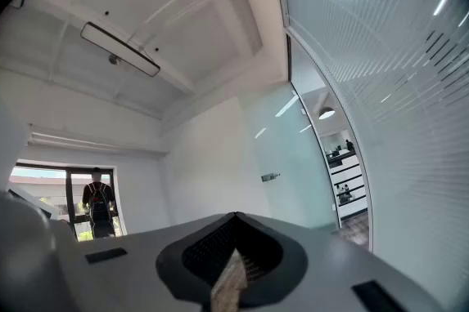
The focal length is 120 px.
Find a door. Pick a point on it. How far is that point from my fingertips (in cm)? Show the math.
Where the fingertips would meet: at (229, 208), depth ~ 10.7 cm
Door: at (290, 170), depth ~ 157.4 cm
Ahead = object depth - fingertip depth = 157.4 - 10.7 = 146.7 cm
Right of the fingertips ~ 73.0 cm
Down from the fingertips ~ 20.8 cm
Distance = sqrt(ahead**2 + right**2 + down**2) = sqrt(146.7**2 + 73.0**2 + 20.8**2) = 165.2 cm
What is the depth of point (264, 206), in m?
1.76
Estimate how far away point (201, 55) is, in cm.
195.9
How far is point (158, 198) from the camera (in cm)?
238.4
